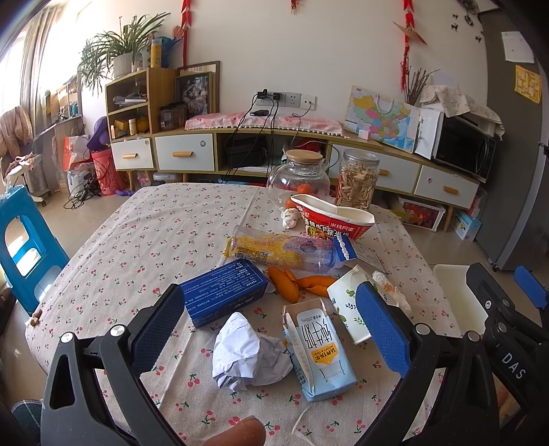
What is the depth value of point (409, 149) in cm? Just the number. 91.2
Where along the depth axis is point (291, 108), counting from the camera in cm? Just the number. 106.6
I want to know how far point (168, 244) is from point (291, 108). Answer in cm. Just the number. 104.2
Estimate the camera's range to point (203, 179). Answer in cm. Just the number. 111.6
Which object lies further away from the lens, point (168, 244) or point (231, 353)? point (168, 244)
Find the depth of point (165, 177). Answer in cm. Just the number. 111.8
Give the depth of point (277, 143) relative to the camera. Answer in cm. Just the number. 106.4
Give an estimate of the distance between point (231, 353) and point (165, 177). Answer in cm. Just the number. 118.7
